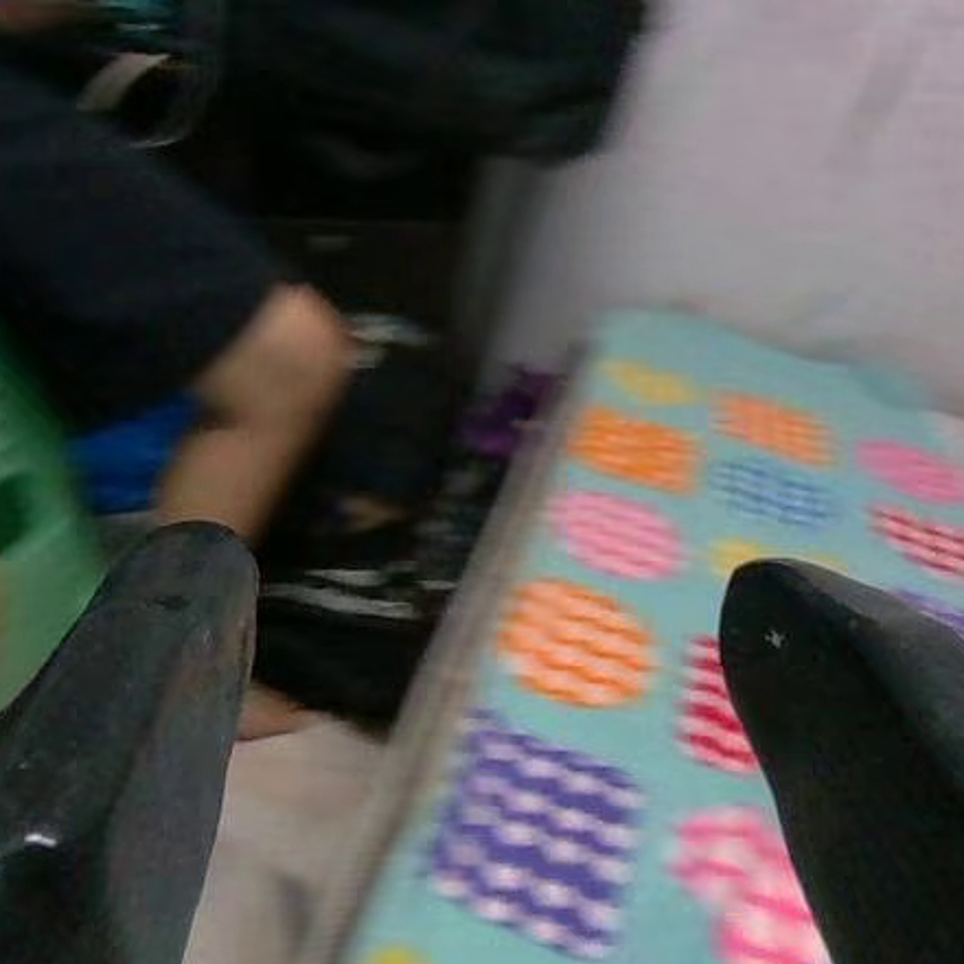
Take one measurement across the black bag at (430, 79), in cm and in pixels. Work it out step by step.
True size ≈ 39.8 cm
Opposite edges: (233, 79), (618, 79)
Size in the image = 618 − 233 = 385 px
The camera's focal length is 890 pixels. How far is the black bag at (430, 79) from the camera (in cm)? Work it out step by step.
Distance from the camera = focal length × true size ÷ size in the image = 890 × 39.8 ÷ 385 = 92.0 cm
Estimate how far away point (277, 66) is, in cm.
90.5
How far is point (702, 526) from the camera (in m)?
0.83
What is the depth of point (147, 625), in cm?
7.3
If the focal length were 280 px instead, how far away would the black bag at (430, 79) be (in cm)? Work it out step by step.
Distance from the camera = focal length × true size ÷ size in the image = 280 × 39.8 ÷ 385 = 28.9 cm
